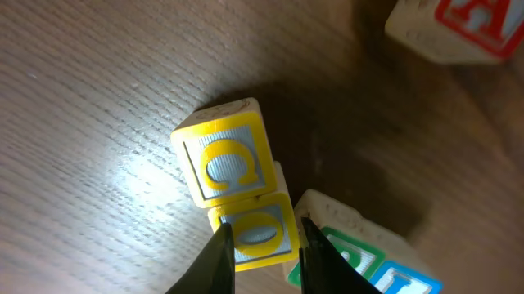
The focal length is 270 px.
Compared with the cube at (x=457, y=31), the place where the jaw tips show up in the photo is lower.
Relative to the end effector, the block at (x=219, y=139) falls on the left.
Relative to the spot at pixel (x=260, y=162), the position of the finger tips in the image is lower.
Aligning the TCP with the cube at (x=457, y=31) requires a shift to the right.
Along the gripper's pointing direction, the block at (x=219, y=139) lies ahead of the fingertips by 7mm.
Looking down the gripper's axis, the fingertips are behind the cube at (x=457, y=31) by 15mm.
